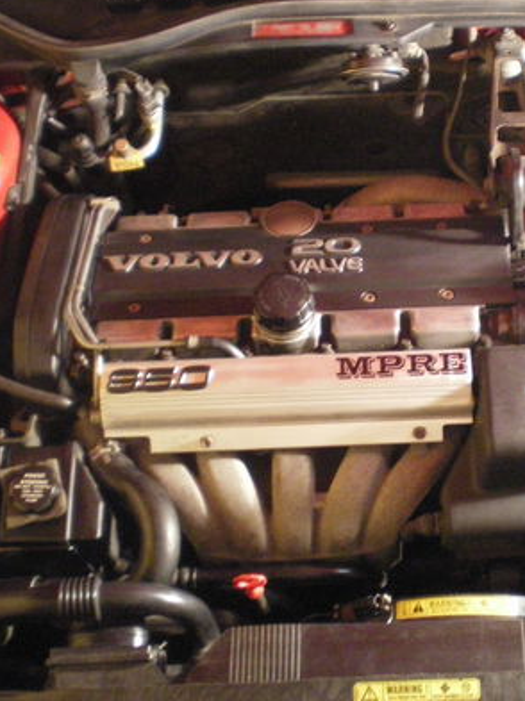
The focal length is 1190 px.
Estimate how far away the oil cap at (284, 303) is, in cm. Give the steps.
Edges: (253, 304), (315, 304)
Real size ~ 6.7 cm
Size in pixels = 315 - 253 = 62 px
Distance = focal length * real size / size in pixels = 1190 * 6.7 / 62 = 128.6 cm
